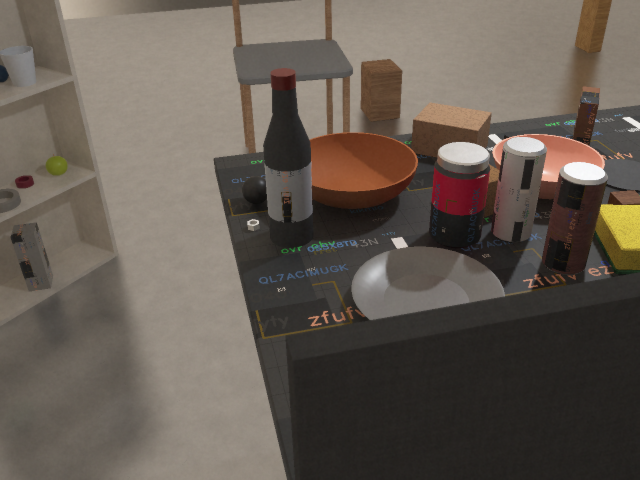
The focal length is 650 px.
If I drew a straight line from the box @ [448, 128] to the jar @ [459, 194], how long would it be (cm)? roughly 26.9 centimeters
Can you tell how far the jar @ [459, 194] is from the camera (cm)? roughly 81.3 centimeters
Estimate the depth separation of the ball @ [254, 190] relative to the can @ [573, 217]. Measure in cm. roughly 18.5 centimeters
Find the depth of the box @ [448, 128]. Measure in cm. roughly 105.0 centimeters
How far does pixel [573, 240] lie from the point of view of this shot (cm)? roughly 77.6 centimeters
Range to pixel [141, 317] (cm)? roughly 198.5 centimeters
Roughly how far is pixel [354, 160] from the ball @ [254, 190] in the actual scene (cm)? roughly 18.9 centimeters
